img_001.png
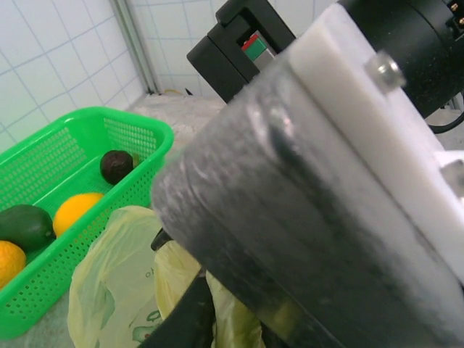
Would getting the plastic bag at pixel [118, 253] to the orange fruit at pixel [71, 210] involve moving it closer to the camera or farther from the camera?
farther
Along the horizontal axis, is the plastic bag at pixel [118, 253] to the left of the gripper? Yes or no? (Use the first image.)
yes
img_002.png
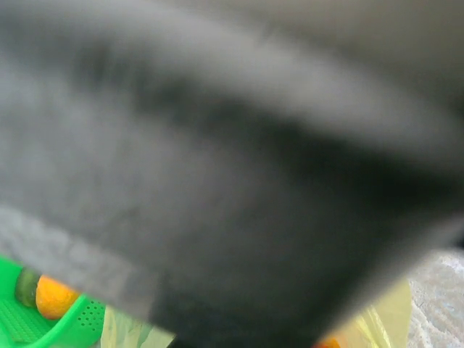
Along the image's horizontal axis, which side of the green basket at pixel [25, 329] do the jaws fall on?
right
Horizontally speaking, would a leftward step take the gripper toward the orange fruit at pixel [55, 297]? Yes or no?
yes
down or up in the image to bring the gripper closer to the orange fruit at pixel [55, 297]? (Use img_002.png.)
down
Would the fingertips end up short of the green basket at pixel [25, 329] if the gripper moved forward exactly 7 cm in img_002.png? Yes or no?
yes
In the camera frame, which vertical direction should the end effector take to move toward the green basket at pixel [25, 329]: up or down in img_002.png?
down
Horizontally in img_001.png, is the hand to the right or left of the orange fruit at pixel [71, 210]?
right
